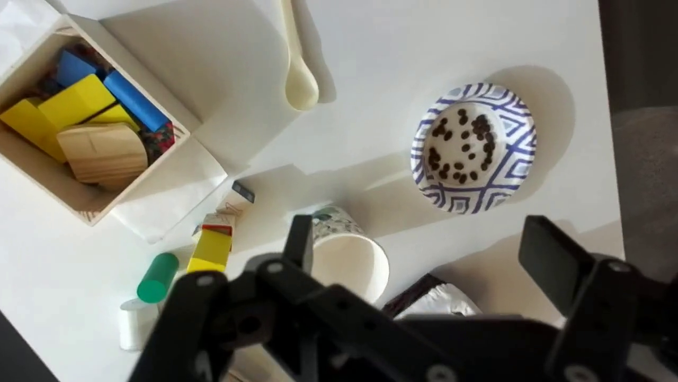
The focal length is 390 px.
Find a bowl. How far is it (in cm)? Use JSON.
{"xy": [474, 144], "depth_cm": 46.9}
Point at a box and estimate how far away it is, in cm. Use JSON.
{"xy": [88, 200], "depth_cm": 38.0}
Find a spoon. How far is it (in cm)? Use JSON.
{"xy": [302, 92], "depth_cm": 41.8}
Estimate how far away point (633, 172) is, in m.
1.235
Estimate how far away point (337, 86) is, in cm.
42.8
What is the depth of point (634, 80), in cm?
112.3
